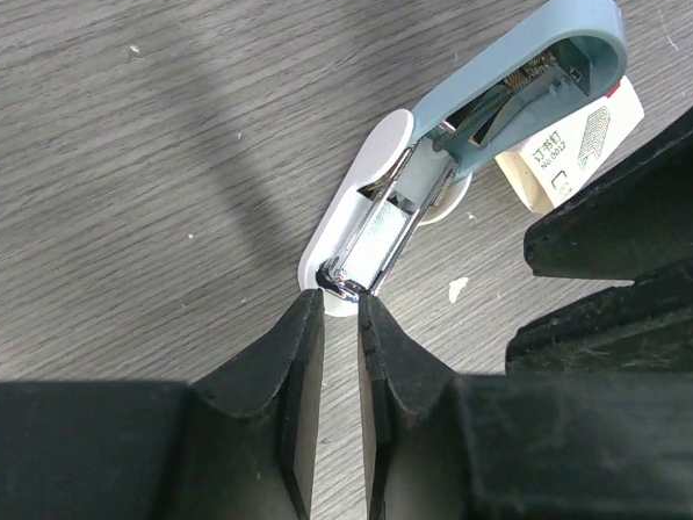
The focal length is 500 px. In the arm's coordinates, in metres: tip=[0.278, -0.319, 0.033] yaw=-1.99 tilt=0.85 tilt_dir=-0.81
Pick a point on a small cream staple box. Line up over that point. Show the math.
Small cream staple box: pixel (550, 165)
Going straight down, the gripper lands at: (333, 301)
Gap right in the picture ≈ 0.079 m
Gap up in the picture ≈ 0.042 m
Picture right, in the arm's axes = (cos(yaw), sin(yaw)) = (cos(-1.99), sin(-1.99)) = (-0.407, -0.913)
Picture up, in the arm's axes = (-sin(yaw), cos(yaw)) = (0.913, -0.407)
Move = gap right · picture right + gap up · picture up = 0.079 · (-0.407, -0.913) + 0.042 · (0.913, -0.407) = (0.006, -0.089) m
Target = tip + move = (0.278, -0.319) + (0.006, -0.089) = (0.284, -0.408) m
Length of the move = √(0.006² + (-0.089)²) = 0.089 m
Lined up to begin with (within 0.02 m)? 0.089 ≥ 0.02, so no
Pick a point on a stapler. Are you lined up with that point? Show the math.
Stapler: pixel (554, 64)
Going straight down, the gripper lands at: (333, 301)
Gap right in the picture ≈ 0.038 m
Gap up in the picture ≈ 0.063 m
Picture right, in the arm's axes = (cos(yaw), sin(yaw)) = (cos(-1.99), sin(-1.99)) = (-0.407, -0.913)
Picture up, in the arm's axes = (-sin(yaw), cos(yaw)) = (0.913, -0.407)
Move = gap right · picture right + gap up · picture up = 0.038 · (-0.407, -0.913) + 0.063 · (0.913, -0.407) = (0.042, -0.060) m
Target = tip + move = (0.278, -0.319) + (0.042, -0.060) = (0.320, -0.379) m
Length of the move = √(0.042² + (-0.060)²) = 0.073 m
Lined up (within 0.02 m)? 0.073 ≥ 0.02, so no
